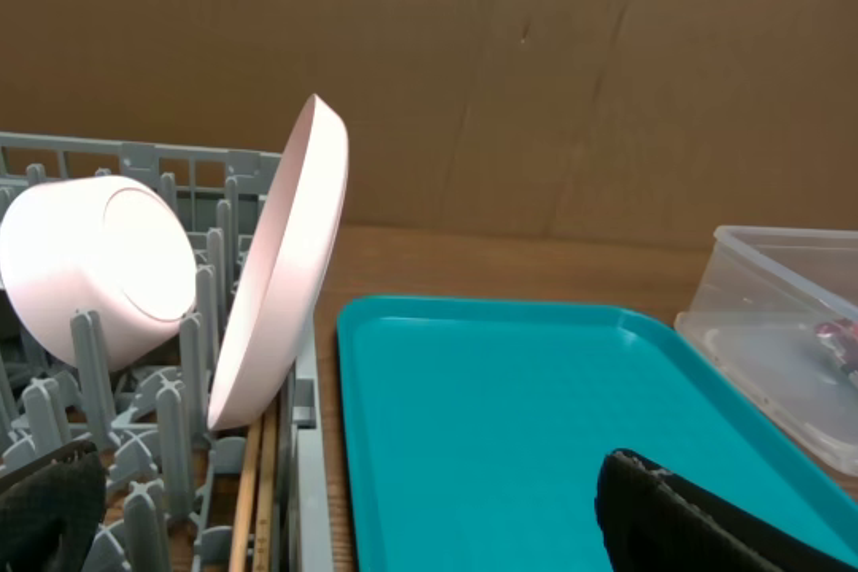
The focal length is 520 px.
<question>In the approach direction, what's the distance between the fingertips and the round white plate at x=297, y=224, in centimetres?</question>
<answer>12.0</answer>
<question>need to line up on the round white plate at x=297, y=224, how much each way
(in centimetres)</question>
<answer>left 2.1, up 0.6</answer>
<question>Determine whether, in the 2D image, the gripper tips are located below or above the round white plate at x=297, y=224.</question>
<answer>below</answer>
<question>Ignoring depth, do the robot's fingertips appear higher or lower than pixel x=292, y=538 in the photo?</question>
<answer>higher</answer>
